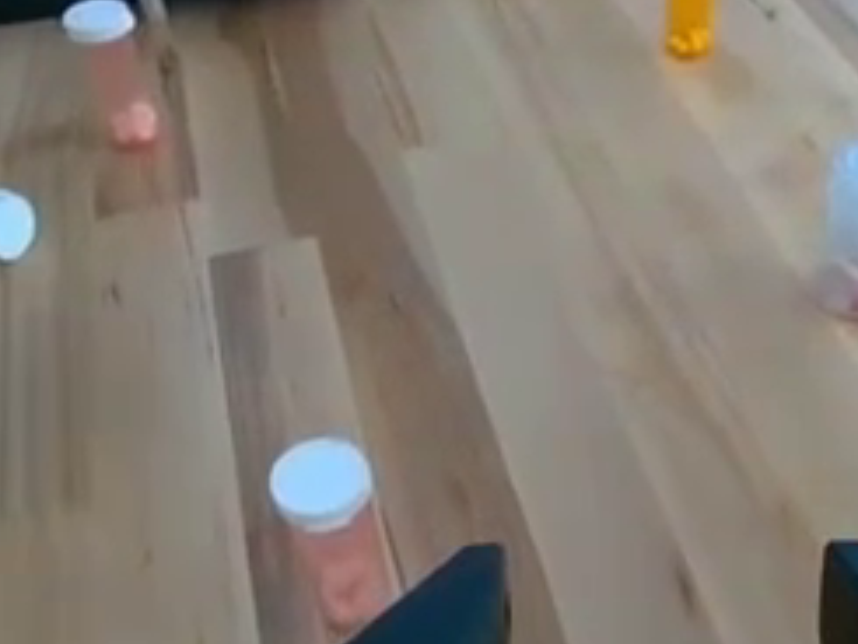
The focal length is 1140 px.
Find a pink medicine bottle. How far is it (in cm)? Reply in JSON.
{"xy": [323, 477], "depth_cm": 30.0}
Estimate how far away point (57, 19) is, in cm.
57.8
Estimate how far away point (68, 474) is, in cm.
37.9
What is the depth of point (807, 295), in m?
0.435
